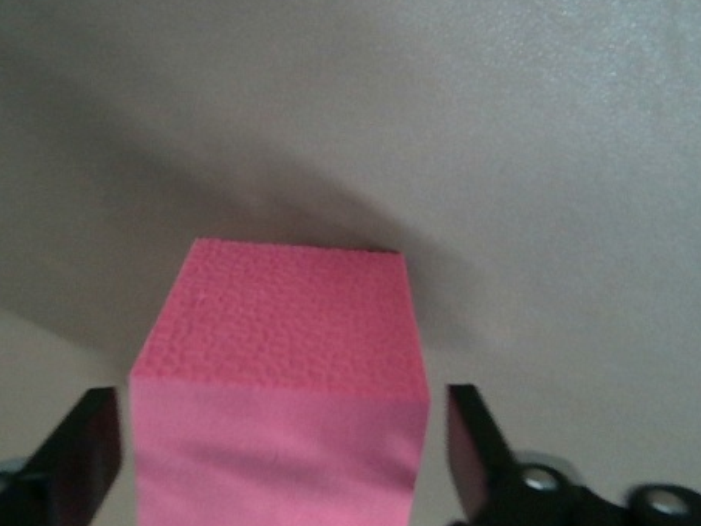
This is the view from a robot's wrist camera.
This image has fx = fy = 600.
1. What is the current distance between the fingertips and the red block seen at (277, 387)?
[A] 0.204 metres
[B] 0.026 metres
[C] 0.103 metres
[D] 0.052 metres
D
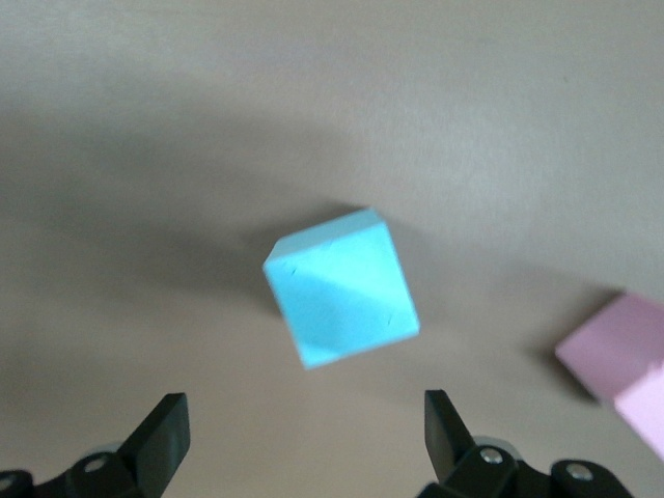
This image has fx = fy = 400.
2. What is the current distance between the fingertips and the pink block seen at (617, 358)?
[A] 0.185 metres
[B] 0.089 metres
A
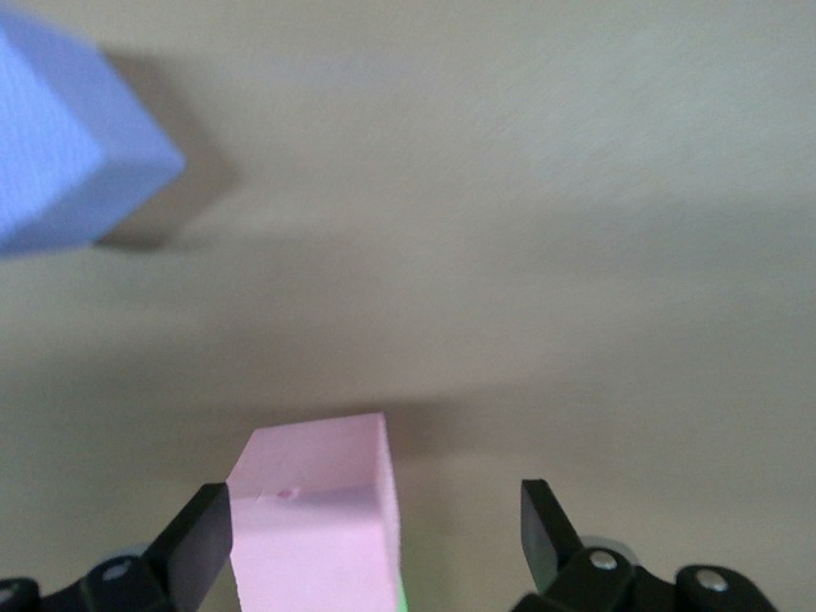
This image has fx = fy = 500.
3. What is the current distance between the fingertips and the pink block seen at (319, 523)?
[A] 0.024 metres
[B] 0.012 metres
A
